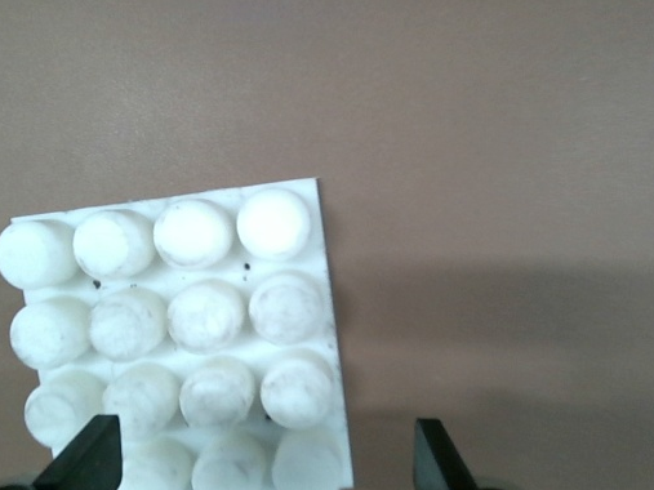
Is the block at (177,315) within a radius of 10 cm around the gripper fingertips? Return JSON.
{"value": true}

